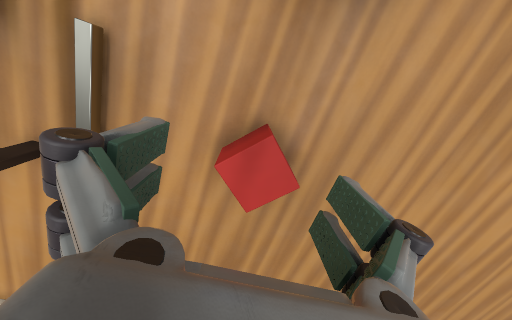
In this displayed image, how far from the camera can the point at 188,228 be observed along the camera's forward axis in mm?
392

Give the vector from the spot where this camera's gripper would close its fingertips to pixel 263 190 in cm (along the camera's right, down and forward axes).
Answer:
(1.6, 2.8, 14.2)

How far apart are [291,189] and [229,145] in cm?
12.4

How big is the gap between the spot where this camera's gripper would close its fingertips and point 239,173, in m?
0.132

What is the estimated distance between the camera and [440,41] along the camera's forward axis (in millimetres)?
276

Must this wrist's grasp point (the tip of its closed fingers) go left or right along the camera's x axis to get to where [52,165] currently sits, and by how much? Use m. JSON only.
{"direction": "left", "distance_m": 0.058}

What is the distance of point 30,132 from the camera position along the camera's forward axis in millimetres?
310

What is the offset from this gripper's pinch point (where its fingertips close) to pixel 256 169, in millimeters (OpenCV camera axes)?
(6, -3, 130)

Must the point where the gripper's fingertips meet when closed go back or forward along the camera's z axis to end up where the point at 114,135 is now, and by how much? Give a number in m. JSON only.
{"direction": "back", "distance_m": 0.053}

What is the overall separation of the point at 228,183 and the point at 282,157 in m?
0.084

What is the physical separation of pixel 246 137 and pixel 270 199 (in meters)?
0.104

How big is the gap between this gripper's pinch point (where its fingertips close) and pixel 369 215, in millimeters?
72

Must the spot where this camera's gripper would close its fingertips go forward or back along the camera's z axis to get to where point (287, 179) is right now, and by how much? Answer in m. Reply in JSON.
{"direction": "forward", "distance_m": 0.137}

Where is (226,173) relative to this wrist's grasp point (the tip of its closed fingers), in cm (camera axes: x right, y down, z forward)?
(-3.5, 0.3, 13.1)

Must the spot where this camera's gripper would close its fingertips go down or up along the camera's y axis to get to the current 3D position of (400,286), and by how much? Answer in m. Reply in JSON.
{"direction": "down", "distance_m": 0.022}

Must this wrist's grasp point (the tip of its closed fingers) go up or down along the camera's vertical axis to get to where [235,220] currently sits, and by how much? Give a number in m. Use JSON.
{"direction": "down", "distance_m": 0.109}

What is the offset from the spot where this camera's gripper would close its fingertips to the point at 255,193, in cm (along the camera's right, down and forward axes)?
(0.5, 3.3, 14.4)

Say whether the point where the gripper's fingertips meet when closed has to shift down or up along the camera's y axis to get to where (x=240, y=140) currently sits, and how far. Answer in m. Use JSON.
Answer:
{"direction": "up", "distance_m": 0.047}

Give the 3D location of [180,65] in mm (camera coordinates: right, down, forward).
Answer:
(-112, -140, 279)

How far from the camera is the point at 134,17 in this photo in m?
0.256
